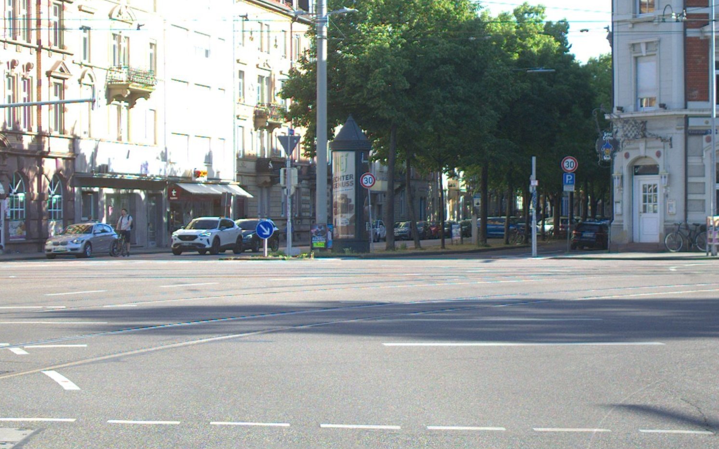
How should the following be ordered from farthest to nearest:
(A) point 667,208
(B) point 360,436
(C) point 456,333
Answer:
(A) point 667,208 → (C) point 456,333 → (B) point 360,436

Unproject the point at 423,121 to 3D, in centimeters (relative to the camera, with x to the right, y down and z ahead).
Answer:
(266, -426, 6871)

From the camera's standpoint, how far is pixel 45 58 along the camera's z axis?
7249 cm

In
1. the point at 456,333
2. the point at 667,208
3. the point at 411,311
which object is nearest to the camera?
the point at 456,333

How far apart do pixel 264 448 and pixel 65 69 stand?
65564mm

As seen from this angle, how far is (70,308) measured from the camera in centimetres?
2255

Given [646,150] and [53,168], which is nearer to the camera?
[646,150]

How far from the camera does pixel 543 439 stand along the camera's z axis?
35.0ft

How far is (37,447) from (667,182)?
51.1m

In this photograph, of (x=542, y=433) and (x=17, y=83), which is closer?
(x=542, y=433)

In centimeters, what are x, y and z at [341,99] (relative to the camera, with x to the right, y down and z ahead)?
(-66, -462, 6173)

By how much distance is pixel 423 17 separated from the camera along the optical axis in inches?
2794

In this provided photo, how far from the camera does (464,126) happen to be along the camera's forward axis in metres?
74.5

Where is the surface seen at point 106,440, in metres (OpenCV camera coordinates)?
(-1.54, 1.31, 10.05)

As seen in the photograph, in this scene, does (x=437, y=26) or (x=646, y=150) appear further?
(x=437, y=26)

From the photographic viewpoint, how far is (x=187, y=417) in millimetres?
11188

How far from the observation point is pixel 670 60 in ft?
193

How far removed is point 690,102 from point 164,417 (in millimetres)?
48790

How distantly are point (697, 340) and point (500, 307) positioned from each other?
205 inches

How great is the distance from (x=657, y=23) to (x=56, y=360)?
46.8 m

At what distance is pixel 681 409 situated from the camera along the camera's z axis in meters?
12.3

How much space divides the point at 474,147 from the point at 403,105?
12.9 m

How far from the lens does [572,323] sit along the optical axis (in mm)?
20032
